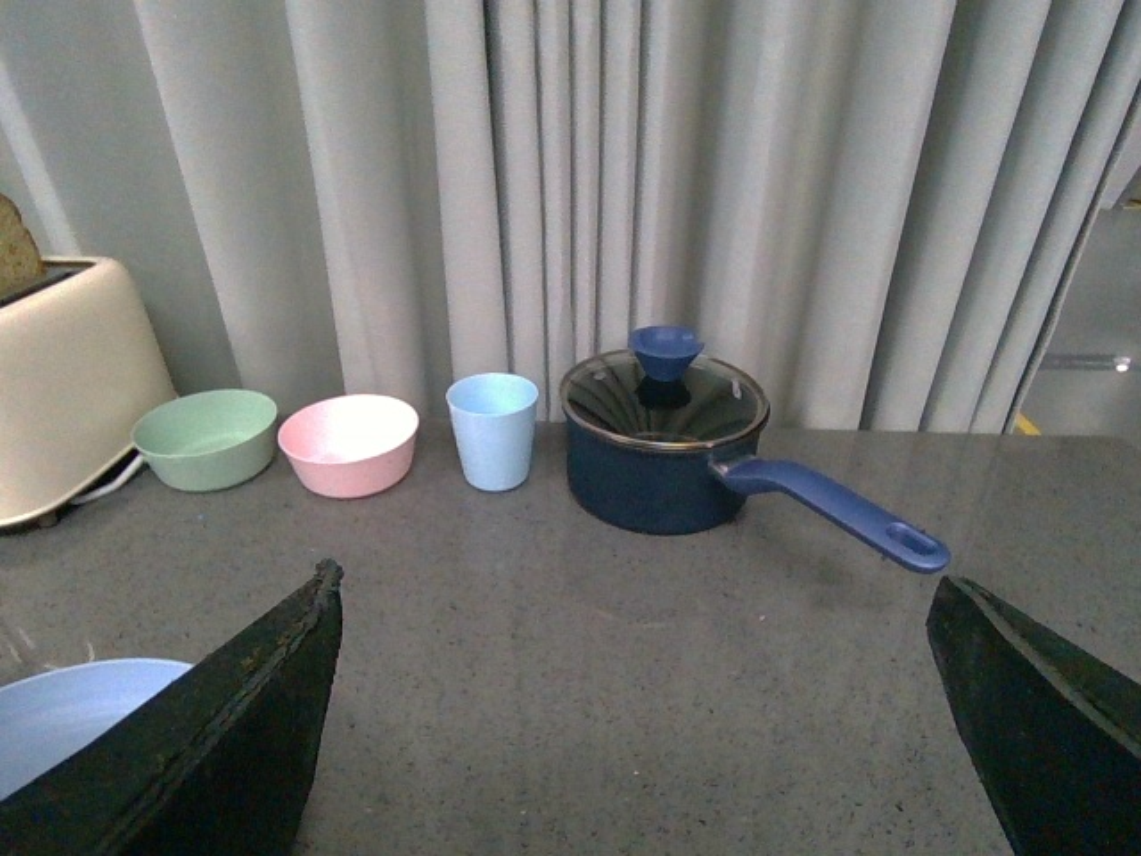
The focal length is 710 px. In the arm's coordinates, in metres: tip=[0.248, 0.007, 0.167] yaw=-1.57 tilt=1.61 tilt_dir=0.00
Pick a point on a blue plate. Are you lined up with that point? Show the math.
Blue plate: pixel (79, 708)
Where the gripper would land, going straight down: below the image
Offset right in the image: about -0.281 m
Offset up in the image: about 0.189 m
Image right, in the arm's axes = (cos(yaw), sin(yaw)) = (cos(-1.57), sin(-1.57)) = (0.001, -1.000)
Image up, in the arm's axes = (-sin(yaw), cos(yaw)) = (1.000, 0.001)
Move = offset right * image right + offset up * image up = -0.281 * (0.001, -1.000) + 0.189 * (1.000, 0.001) = (0.189, 0.281) m
New position = tip + move = (0.248, 0.007) + (0.189, 0.281) = (0.437, 0.288) m
Length of the move = sqrt(0.189^2 + 0.281^2) = 0.339 m
Lined up (within 0.02 m)? 0.339 >= 0.02, so no
